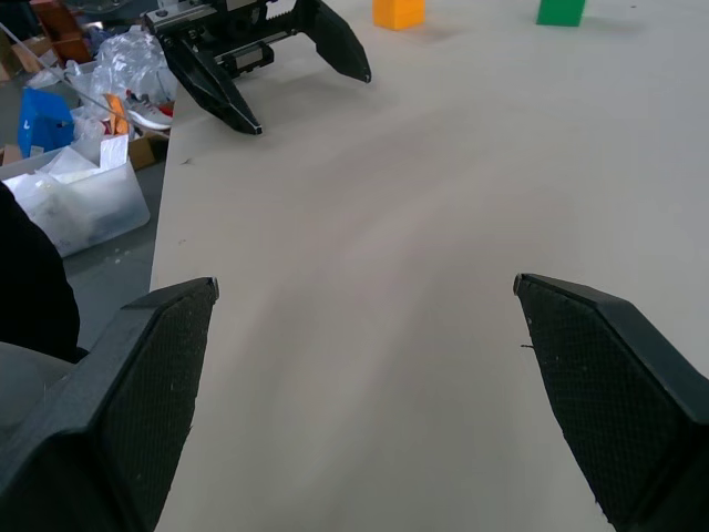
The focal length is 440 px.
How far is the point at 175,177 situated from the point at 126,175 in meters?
1.240

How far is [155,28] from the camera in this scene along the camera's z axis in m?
0.240

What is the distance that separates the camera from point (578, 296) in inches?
3.12

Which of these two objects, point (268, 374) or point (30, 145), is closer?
point (268, 374)

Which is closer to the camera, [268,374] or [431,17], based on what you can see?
[268,374]

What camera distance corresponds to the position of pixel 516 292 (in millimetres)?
102

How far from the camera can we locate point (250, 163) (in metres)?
0.218

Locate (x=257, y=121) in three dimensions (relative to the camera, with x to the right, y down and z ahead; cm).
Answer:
(-5.2, -8.2, 25.0)

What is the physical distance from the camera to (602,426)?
0.070 m

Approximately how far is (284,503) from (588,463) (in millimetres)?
60

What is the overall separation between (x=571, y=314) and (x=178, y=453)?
0.074m

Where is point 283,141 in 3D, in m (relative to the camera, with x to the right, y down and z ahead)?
(-0.035, -0.065, 0.232)

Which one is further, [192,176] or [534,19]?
[534,19]

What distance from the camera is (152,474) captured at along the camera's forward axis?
0.066 m

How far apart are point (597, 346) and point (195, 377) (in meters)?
0.073

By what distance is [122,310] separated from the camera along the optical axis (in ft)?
0.247

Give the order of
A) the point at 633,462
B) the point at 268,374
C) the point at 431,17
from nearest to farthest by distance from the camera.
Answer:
the point at 633,462 < the point at 268,374 < the point at 431,17

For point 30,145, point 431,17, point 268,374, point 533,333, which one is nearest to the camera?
point 533,333

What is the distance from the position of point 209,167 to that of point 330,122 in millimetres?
72

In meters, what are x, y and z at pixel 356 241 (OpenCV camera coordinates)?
(0.003, -0.009, 0.170)

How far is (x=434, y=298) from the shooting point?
141 millimetres

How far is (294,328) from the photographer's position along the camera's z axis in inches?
5.46

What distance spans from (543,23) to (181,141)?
0.963ft
